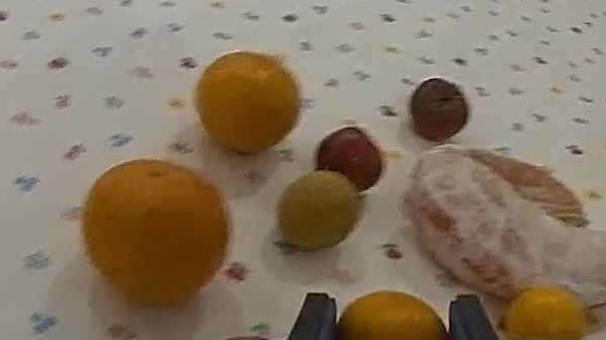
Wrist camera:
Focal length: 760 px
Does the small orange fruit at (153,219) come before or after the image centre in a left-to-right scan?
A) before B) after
A
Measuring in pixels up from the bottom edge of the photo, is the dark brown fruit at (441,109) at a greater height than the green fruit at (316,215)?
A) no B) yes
B
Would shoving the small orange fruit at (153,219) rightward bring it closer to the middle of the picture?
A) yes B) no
A
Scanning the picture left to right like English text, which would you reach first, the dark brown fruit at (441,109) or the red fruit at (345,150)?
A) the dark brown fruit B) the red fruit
B
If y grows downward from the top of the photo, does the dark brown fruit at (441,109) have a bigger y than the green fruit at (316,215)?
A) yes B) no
B
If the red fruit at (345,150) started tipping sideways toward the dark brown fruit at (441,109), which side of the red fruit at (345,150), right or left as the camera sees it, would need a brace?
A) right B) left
A
